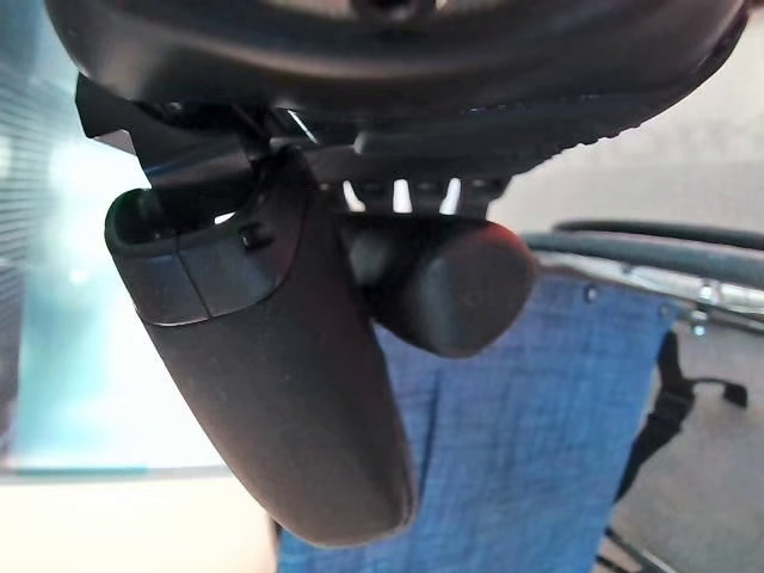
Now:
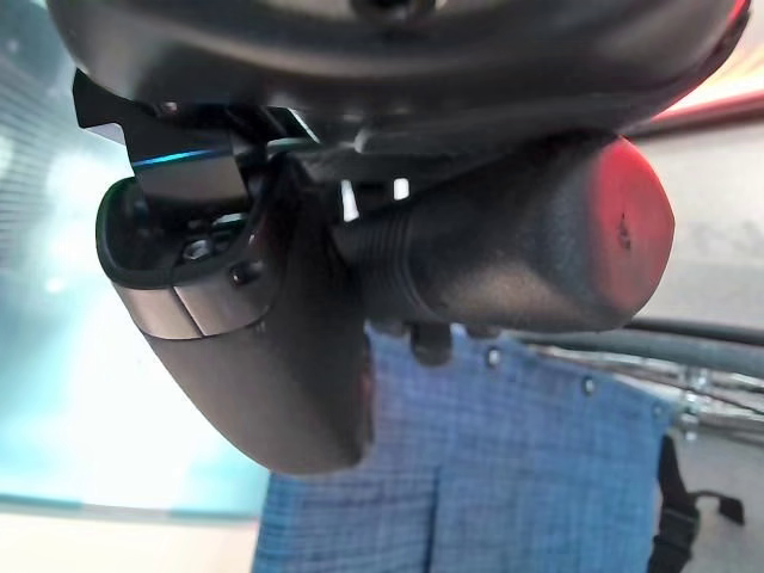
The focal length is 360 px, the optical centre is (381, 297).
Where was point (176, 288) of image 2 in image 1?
moved
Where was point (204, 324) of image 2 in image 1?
moved
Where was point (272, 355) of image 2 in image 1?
moved
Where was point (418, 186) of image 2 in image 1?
on the gripper
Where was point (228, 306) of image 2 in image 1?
moved
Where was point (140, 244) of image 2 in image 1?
on the gripper
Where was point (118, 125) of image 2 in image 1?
on the gripper
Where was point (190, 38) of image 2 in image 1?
on the gripper
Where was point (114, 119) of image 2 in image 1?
on the gripper
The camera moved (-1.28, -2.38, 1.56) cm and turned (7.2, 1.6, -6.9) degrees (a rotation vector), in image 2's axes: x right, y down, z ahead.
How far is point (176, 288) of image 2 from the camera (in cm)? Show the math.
In image 1: it moved, so can't triangulate
Depth ≈ 6.3 cm
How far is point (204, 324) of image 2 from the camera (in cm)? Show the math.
In image 1: it moved, so can't triangulate
Depth ≈ 6.7 cm
